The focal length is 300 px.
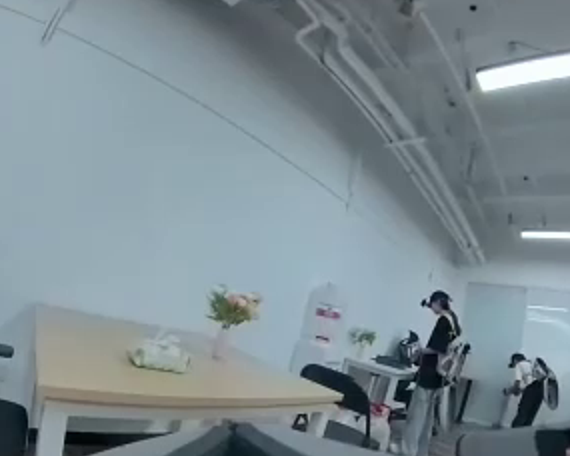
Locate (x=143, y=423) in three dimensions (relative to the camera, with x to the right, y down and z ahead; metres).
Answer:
(-0.794, 1.104, 1.362)

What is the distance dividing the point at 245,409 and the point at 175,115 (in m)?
1.62

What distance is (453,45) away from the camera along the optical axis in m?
2.45

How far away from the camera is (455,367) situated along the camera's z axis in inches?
92.32

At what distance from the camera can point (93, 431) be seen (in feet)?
3.80

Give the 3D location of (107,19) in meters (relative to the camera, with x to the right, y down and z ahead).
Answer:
(-0.941, -1.242, 1.414)

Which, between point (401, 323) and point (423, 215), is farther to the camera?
point (423, 215)

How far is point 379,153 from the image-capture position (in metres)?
3.41

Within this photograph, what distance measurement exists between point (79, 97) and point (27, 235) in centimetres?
74.9

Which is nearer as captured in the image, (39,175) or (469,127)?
(39,175)

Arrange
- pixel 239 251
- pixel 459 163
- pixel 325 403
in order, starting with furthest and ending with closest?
pixel 459 163 > pixel 239 251 > pixel 325 403

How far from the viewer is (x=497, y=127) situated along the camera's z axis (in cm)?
347.8

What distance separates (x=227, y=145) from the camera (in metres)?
1.95

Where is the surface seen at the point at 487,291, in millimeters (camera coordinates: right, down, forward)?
(3610, 978, 4913)

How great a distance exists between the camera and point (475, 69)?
2.60m

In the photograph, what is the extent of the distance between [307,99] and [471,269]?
14.870ft

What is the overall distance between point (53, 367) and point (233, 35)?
7.634 ft

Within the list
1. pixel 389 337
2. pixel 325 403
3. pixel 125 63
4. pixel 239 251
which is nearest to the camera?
pixel 325 403

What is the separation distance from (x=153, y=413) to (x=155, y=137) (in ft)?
4.85

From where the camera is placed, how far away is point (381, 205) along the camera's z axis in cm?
336.7

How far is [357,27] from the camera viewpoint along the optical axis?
7.080ft

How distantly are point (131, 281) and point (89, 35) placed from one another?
4.537ft
